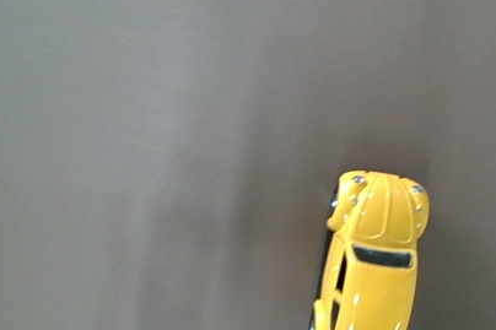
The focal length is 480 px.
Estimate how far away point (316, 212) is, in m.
0.251
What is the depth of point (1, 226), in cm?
23.6
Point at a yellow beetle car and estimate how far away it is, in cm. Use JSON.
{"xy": [377, 222], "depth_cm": 22.6}
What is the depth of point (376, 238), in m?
0.226
